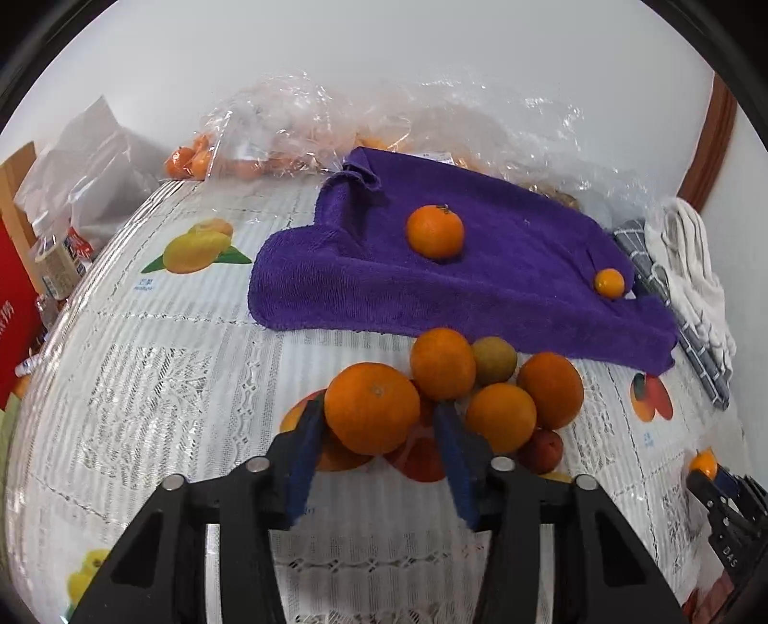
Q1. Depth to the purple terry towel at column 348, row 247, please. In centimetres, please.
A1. 14.8 centimetres from the camera.

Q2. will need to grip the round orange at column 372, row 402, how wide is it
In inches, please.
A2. Probably around 1.4 inches.

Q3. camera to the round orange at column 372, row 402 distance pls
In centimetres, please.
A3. The round orange at column 372, row 402 sits about 10.9 centimetres away.

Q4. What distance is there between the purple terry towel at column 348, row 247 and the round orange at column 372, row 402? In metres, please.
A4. The distance is about 0.081 metres.

